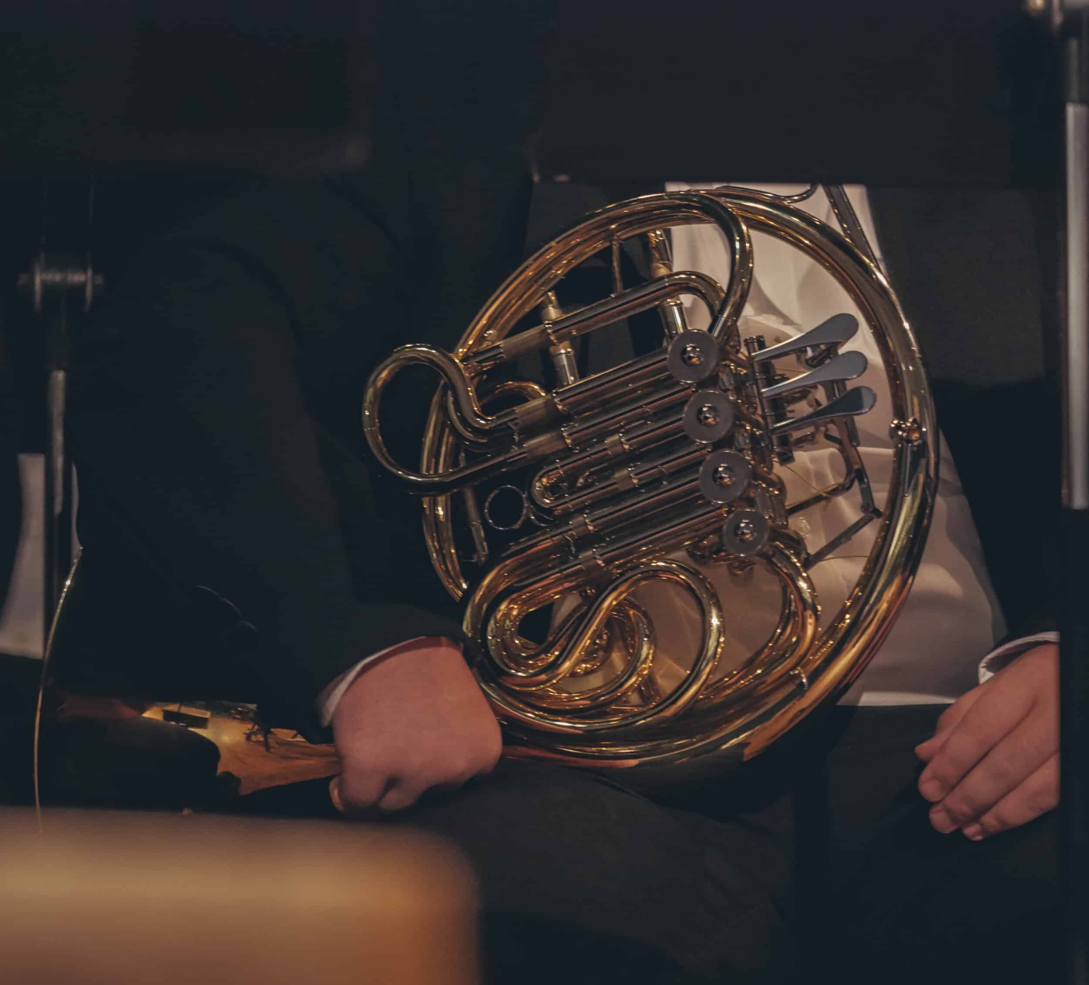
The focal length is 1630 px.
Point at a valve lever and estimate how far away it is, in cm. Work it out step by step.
Position in the image: (813, 337)
Edges: (754, 358), (857, 321)
Apparent size = sqrt((857 - 754)**2 + (358 - 321)**2) = 109 px
True size ~ 6.4 cm
Distance from the camera = focal length * true size / apparent size = 1630 * 6.4 / 109 = 95.7 cm
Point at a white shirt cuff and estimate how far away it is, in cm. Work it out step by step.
Position in the image: (354, 673)
Edges: (315, 707), (444, 637)
Apparent size = sqrt((444 - 315)**2 + (707 - 637)**2) = 147 px
True size ~ 7.9 cm
Distance from the camera = focal length * true size / apparent size = 1630 * 7.9 / 147 = 87.6 cm
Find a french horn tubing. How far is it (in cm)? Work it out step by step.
Position in the image: (663, 486)
Edges: (554, 752), (781, 199)
Apparent size = sqrt((781 - 554)**2 + (752 - 199)**2) = 598 px
True size ~ 35.5 cm
Distance from the camera = focal length * true size / apparent size = 1630 * 35.5 / 598 = 96.8 cm
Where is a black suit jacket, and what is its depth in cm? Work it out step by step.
Position in the image: (297, 462)
Edges: (84, 470), (1037, 325)
Apparent size = sqrt((1037 - 84)**2 + (470 - 325)**2) = 964 px
True size ~ 57.2 cm
Distance from the camera = focal length * true size / apparent size = 1630 * 57.2 / 964 = 96.7 cm
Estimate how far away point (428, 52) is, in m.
0.61
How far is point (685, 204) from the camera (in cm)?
97.8
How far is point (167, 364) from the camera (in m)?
0.93
